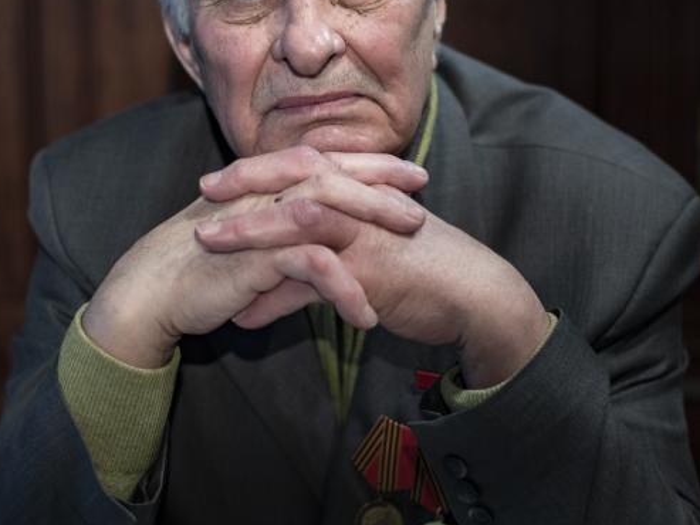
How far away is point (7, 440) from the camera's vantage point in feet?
4.33

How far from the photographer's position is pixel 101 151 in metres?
1.56

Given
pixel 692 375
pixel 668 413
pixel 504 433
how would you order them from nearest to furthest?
pixel 504 433 < pixel 668 413 < pixel 692 375

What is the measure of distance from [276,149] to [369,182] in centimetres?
17

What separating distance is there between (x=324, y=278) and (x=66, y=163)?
482 millimetres

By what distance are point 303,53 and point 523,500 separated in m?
0.46

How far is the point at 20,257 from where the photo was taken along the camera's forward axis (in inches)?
87.8

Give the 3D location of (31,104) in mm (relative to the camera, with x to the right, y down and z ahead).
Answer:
(-507, -252, 2186)

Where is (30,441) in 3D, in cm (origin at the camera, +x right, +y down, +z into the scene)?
(-29, 16, 128)

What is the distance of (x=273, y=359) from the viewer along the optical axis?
1.41m

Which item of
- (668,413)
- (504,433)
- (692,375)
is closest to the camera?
(504,433)

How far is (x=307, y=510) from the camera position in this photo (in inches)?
55.5

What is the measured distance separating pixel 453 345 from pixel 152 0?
1043mm

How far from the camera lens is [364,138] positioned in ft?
4.52

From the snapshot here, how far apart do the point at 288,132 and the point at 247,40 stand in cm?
10

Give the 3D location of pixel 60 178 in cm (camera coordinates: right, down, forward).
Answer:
(-32, -9, 154)

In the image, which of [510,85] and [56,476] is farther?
[510,85]

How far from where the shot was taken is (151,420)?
1269 mm

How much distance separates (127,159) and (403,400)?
427mm

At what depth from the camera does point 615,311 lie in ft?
4.54

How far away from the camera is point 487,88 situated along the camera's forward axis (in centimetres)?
160

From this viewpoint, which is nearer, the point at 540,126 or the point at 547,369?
the point at 547,369
